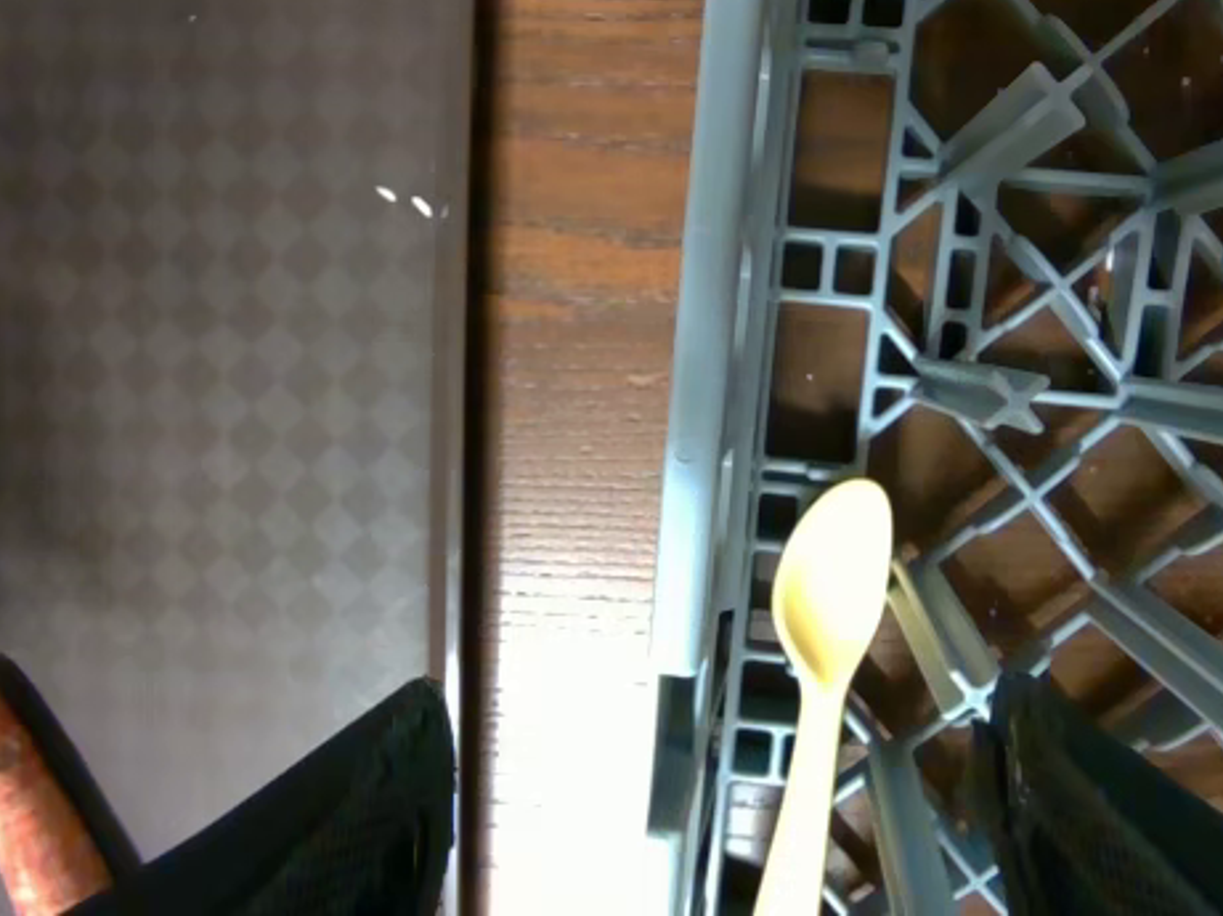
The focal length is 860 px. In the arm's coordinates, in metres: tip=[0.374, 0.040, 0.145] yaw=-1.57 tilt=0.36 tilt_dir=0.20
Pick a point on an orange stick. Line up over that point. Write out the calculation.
Orange stick: at (54, 872)
Going straight down, the gripper lands at: (735, 565)
Error right in the image ≈ -0.206 m
Error up in the image ≈ -0.111 m
Image right, in the arm's axes = (cos(yaw), sin(yaw)) = (cos(-1.57), sin(-1.57)) = (0.001, -1.000)
Image up, in the arm's axes = (-sin(yaw), cos(yaw)) = (1.000, 0.001)
Move = error right × image right + error up × image up = -0.206 × (0.001, -1.000) + (-0.111) × (1.000, 0.001) = (-0.111, 0.206) m
New position = tip + move = (0.374, 0.040) + (-0.111, 0.206) = (0.263, 0.246) m
Distance to move = √((-0.111)² + 0.206²) = 0.234 m
Lined up before the move (within 0.02 m)? 0.234 ≥ 0.02, so no
